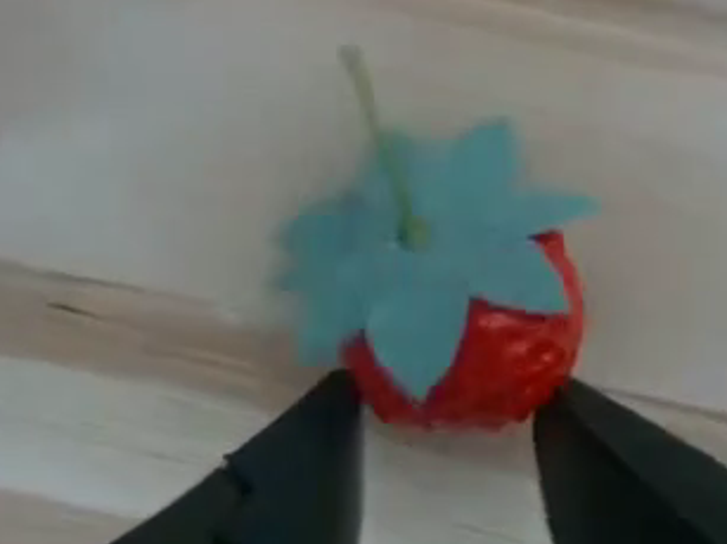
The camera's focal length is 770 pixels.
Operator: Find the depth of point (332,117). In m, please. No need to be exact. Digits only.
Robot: 0.11
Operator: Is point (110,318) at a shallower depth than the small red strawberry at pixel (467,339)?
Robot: no
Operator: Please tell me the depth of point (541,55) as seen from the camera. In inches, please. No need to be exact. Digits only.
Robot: 4
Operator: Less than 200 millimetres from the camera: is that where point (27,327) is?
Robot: yes
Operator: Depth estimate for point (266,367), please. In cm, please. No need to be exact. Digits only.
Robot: 13
